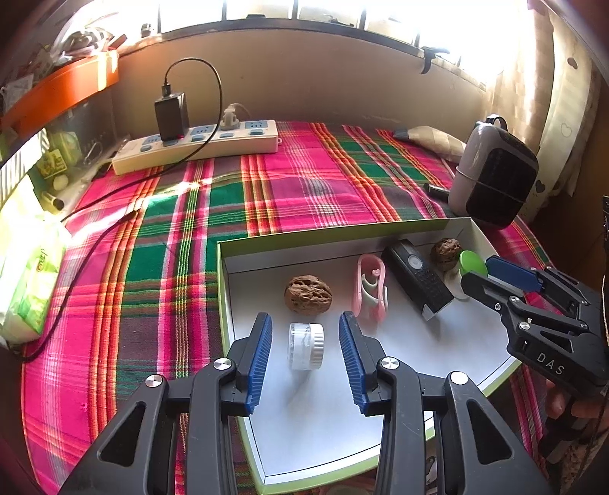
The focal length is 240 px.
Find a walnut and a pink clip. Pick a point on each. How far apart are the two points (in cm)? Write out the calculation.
Walnut: at (307, 294), depth ≈ 13.9 cm
Pink clip: at (369, 289), depth ≈ 15.9 cm
Difference in the image plane ≈ 4.3 cm
Depth difference = 15.9 − 13.9 = 2.0 cm
Distance = √(difference in the image plane² + depth difference²) = √(4.3² + 2.0²) = 4.7 cm
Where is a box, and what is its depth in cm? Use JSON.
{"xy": [305, 437], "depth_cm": 10.6}
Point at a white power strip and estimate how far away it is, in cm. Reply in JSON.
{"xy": [254, 136], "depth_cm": 27.5}
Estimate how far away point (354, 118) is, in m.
0.455
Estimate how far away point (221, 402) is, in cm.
6.1
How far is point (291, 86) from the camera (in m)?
0.382
